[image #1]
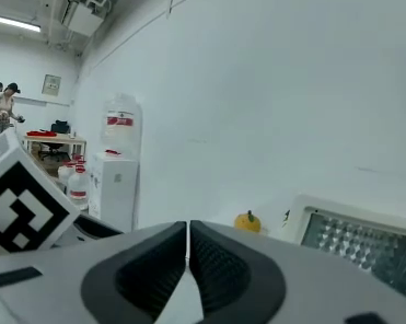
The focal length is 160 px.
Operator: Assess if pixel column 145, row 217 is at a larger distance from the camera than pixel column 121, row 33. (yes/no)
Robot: no
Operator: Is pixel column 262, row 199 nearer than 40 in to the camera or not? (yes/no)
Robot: yes
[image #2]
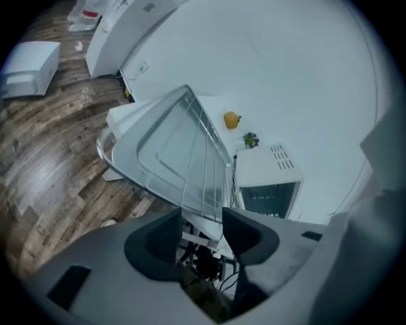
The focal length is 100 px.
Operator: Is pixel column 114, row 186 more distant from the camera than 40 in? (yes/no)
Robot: no
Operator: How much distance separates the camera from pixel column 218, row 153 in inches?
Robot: about 11.9 in
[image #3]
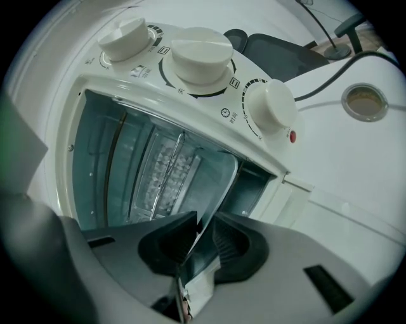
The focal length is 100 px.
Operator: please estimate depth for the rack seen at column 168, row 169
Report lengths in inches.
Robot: about 11.9 in
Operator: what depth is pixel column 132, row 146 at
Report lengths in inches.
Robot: about 8.6 in
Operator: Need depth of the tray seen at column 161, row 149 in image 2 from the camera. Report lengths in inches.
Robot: about 4.9 in
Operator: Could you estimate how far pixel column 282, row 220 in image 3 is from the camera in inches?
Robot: about 2.9 in
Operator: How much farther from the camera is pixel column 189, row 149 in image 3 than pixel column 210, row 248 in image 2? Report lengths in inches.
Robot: 4.2 in
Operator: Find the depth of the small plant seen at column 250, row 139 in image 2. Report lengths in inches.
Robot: about 21.1 in
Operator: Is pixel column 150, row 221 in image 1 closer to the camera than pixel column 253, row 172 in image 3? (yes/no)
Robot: no
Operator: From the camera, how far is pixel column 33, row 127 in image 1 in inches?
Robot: about 109.6 in
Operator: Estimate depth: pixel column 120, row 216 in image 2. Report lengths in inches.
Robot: about 21.3 in
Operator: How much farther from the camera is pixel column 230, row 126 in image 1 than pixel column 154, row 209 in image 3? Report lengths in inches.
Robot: 16.8 in
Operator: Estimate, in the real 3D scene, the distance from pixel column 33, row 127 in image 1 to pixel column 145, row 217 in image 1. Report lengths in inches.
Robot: about 164.9 in
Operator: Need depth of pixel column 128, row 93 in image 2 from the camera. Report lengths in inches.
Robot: about 25.4 in
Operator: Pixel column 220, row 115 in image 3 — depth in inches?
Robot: about 2.3 in
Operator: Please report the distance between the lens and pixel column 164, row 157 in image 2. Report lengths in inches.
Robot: about 5.0 in
